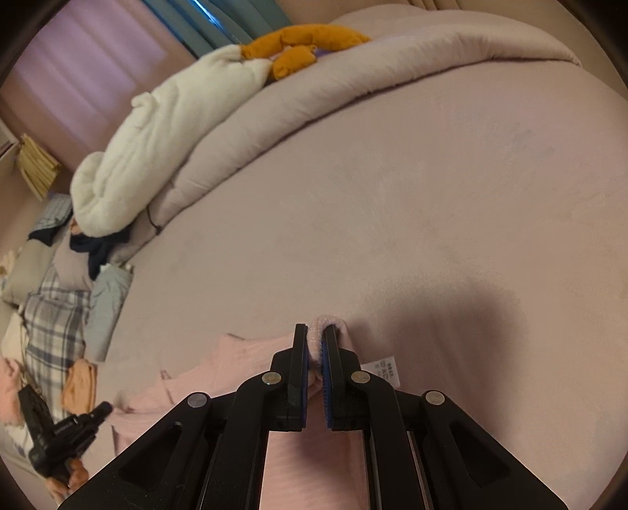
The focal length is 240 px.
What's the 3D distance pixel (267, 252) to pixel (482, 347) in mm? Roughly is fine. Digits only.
204

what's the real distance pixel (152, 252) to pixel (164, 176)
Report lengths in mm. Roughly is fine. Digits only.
165

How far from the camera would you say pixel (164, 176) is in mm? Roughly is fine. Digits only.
371

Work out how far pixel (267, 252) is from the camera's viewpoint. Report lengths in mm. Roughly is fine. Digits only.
240

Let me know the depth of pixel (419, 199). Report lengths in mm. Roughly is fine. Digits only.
180

